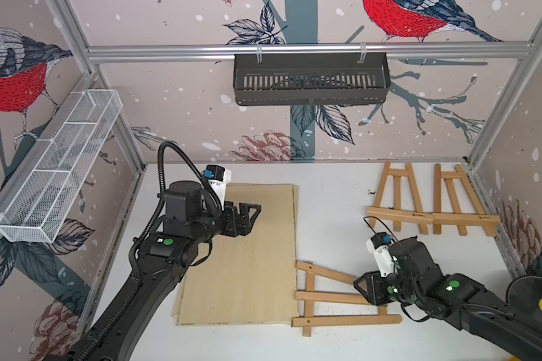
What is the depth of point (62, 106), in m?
0.866
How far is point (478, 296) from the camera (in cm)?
56.9
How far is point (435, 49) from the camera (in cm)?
92.6
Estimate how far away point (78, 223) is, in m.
0.947
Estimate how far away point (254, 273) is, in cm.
93.7
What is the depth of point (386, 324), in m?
0.871
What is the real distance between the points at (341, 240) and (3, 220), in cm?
78.4
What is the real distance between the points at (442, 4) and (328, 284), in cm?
77.5
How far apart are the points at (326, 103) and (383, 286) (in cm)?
61.8
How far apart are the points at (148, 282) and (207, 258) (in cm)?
18.5
